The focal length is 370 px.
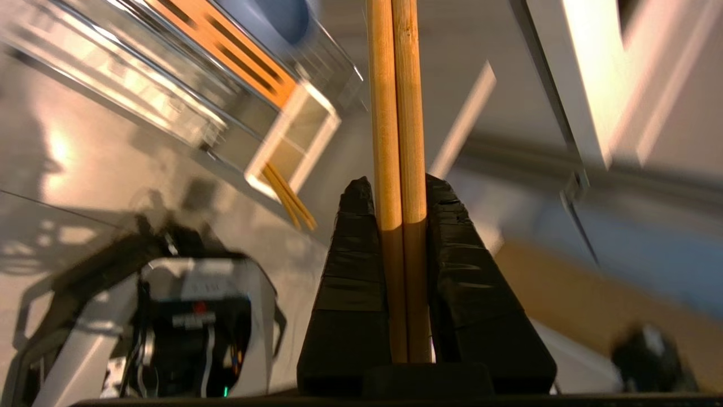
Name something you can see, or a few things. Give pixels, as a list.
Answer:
- bowl (282, 13)
- caddy (294, 141)
- wooden bar (387, 151)

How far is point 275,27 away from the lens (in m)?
0.470

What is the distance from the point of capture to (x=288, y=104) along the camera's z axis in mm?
519
